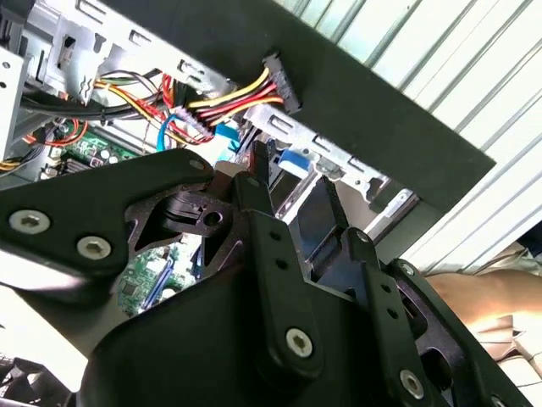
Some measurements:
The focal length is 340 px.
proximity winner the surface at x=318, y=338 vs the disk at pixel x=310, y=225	the surface at x=318, y=338
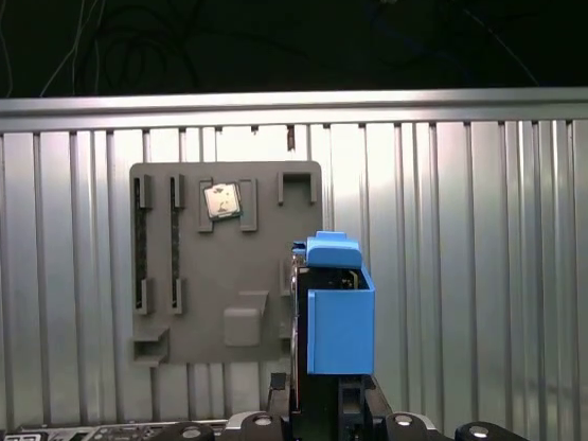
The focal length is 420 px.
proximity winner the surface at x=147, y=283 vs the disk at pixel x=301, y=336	the disk at pixel x=301, y=336
